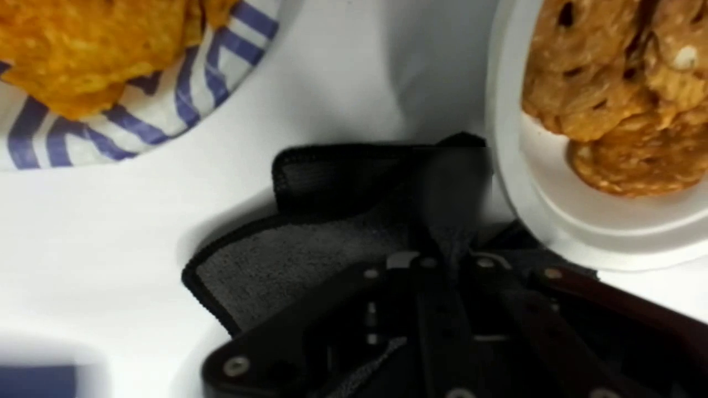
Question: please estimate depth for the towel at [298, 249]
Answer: 17.5 cm

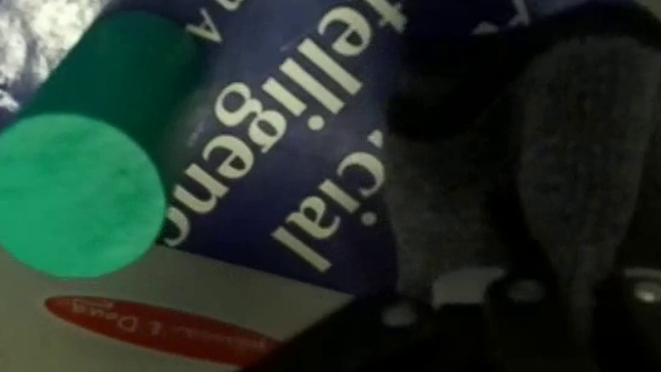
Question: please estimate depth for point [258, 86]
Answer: 20.3 cm

